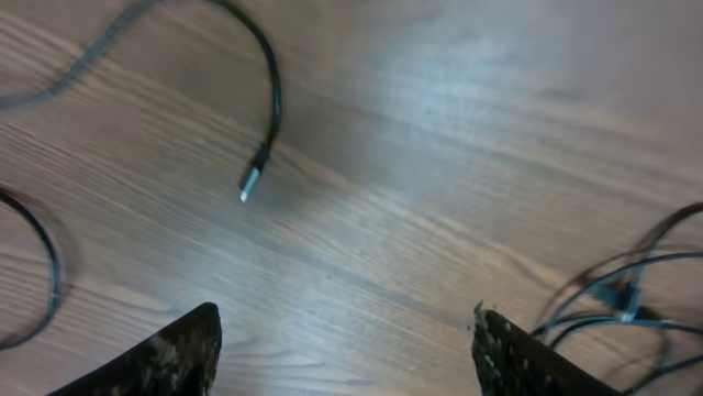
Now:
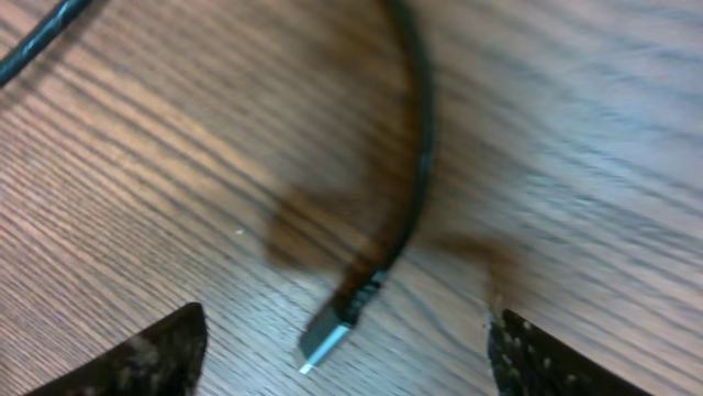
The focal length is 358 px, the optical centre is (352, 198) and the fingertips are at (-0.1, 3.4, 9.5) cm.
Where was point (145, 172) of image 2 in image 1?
[150, 117]
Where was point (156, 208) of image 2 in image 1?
[157, 135]
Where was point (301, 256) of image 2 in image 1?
[233, 147]
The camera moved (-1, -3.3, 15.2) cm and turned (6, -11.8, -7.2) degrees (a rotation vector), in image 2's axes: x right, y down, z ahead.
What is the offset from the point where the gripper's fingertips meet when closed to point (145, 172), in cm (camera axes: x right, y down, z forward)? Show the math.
Match in image 1: (150, 117)
Lens distortion: small
With the camera's turn undone = (150, 117) rotated by (-6, 11.8, 7.2) degrees = (249, 143)
Parallax in x = 249 - 145 = 104 px
Pixels from centre = 249 - 352 = -103 px
Depth = (focal length × move right - pixels from centre × move ahead) / parallax = (358 × (-1) - (-103) × 15.2) / 104 = (-358 - (-1565.6)) / 104 = 1207.6 / 104 = 11.6 cm
Right of the camera = (x - centre x) × depth / focal length = (145 - 352) × 11.6 / 358 = -6.7 cm
Down from the camera = (y - centre y) × depth / focal length = (172 - 198) × 11.6 / 358 = -0.8 cm
From the fingertips = (right, down, depth) - fingertips = (-6.7, -0.8, 11.6) - (-0.1, 3.4, 9.5) = (-6.6, -4.2, 2.1) cm
Between the fingers? no
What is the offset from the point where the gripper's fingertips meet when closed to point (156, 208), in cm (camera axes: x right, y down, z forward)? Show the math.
Match in image 1: (157, 135)
Lens distortion: small
With the camera's turn undone = (157, 135) rotated by (-6, 11.8, 7.2) degrees = (252, 159)
Parallax in x = 252 - 156 = 96 px
Pixels from centre = 252 - 352 = -100 px
Depth = (focal length × move right - pixels from centre × move ahead) / parallax = (358 × (-1) - (-100) × 15.2) / 96 = (-358 - (-1520)) / 96 = 1162 / 96 = 12.1 cm
Right of the camera = (x - centre x) × depth / focal length = (156 - 352) × 12.1 / 358 = -6.6 cm
Down from the camera = (y - centre y) × depth / focal length = (208 - 198) × 12.1 / 358 = 0.3 cm
From the fingertips = (right, down, depth) - fingertips = (-6.6, 0.3, 12.1) - (-0.1, 3.4, 9.5) = (-6.5, -3.1, 2.6) cm
Between the fingers? no
